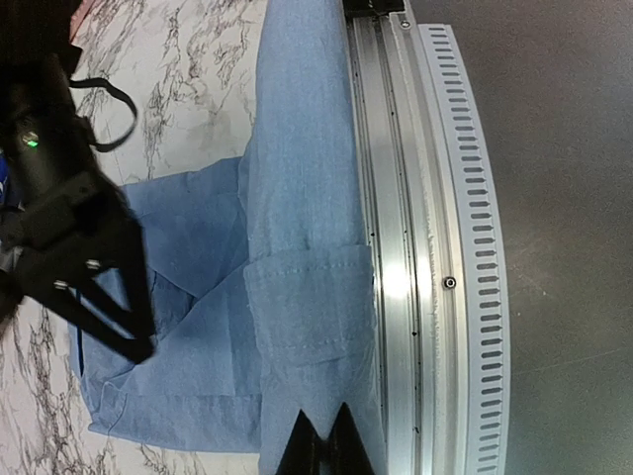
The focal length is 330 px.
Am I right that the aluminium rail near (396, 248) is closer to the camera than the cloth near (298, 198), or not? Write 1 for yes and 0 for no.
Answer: 0
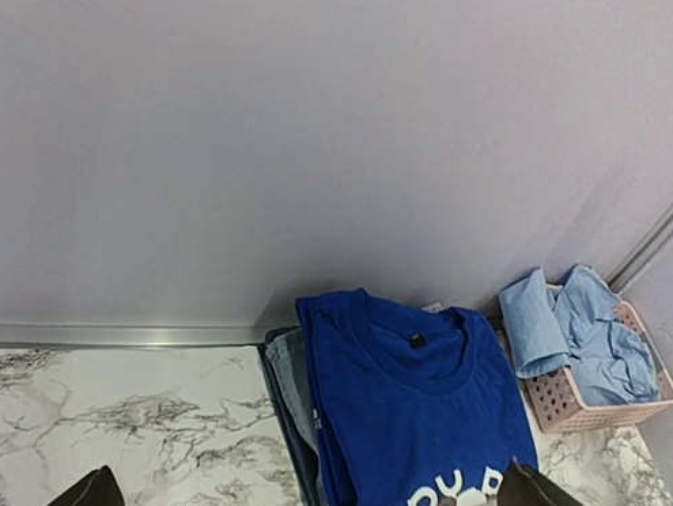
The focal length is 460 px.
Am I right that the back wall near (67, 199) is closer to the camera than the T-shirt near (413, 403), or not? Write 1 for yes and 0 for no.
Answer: 1
